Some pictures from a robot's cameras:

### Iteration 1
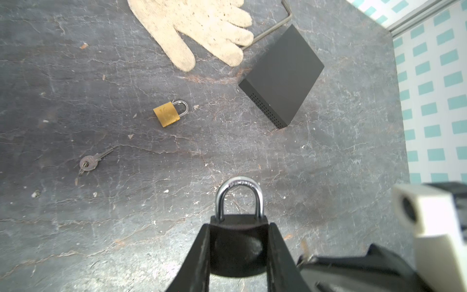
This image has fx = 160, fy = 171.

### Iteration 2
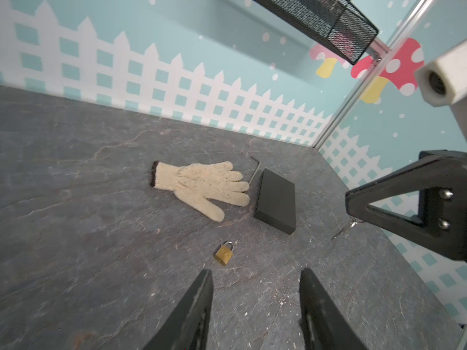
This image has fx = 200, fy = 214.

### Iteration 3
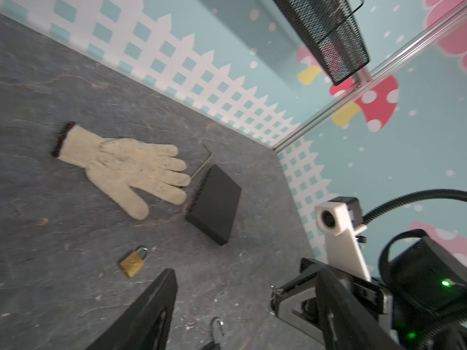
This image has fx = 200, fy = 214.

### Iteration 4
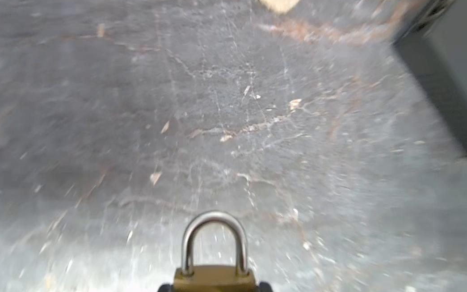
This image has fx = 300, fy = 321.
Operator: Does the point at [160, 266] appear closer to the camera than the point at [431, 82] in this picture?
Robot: Yep
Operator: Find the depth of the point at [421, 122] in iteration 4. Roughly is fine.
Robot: About 0.21 m
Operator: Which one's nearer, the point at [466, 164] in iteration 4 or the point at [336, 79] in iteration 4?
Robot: The point at [336, 79] in iteration 4
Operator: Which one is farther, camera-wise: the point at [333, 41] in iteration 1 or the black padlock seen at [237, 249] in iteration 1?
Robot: The point at [333, 41] in iteration 1
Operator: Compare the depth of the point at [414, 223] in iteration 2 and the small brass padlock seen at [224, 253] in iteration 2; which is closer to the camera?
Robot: The point at [414, 223] in iteration 2
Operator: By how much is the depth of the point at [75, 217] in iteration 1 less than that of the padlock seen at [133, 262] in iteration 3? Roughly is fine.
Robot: 0.13 m
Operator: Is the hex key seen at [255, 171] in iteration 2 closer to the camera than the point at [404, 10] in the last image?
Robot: Nope
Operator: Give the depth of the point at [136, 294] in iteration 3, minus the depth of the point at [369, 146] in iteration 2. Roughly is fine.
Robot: -0.43 m
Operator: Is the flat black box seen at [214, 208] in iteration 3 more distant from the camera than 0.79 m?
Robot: Nope
